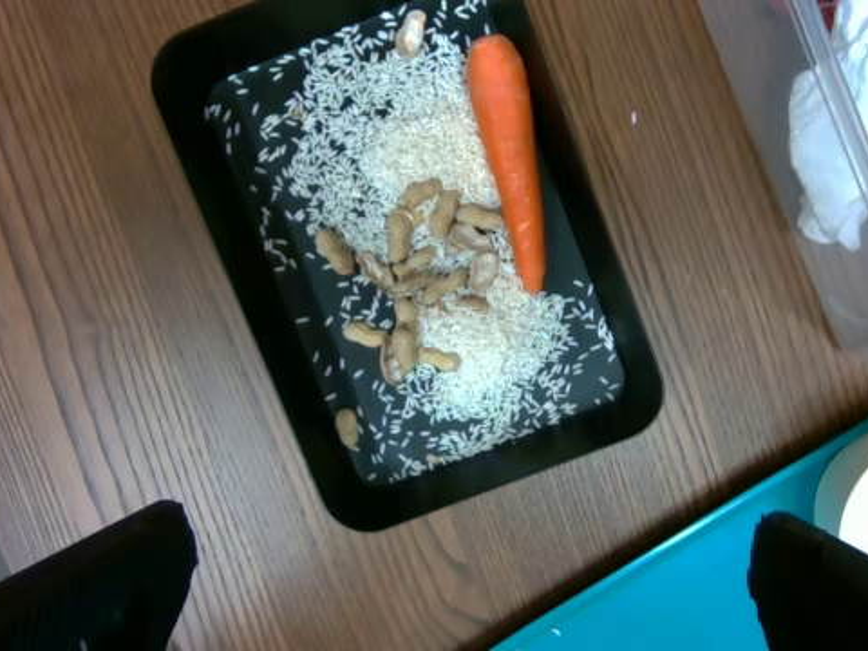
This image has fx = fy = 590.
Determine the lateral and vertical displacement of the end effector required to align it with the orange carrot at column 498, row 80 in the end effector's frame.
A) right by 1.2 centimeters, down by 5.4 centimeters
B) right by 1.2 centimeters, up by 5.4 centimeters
B
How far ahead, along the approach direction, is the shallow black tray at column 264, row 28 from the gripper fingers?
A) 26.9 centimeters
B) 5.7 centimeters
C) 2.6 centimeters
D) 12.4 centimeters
A
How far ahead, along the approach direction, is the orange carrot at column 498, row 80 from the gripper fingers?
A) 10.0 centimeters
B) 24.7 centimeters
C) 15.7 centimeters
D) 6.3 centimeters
B
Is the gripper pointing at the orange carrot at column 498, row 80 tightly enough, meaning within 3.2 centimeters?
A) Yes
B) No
B
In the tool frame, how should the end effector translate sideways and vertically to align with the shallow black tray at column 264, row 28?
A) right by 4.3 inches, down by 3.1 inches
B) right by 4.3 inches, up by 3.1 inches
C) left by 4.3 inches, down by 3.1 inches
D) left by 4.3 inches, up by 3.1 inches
D
